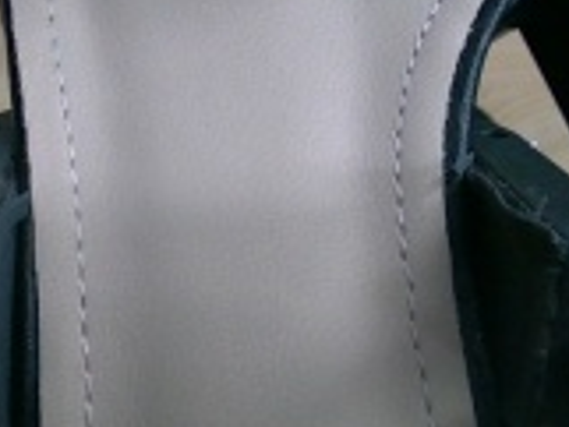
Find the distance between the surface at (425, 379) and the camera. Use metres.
About 0.087 metres from the camera.

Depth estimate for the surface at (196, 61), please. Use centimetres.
Roughly 8.9 centimetres from the viewpoint.

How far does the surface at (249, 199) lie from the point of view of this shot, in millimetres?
Somewhere near 88 millimetres.

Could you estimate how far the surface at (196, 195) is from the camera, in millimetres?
Its depth is about 87 millimetres.

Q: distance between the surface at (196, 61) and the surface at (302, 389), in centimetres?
roughly 3.9 centimetres

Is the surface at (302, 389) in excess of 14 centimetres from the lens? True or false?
false

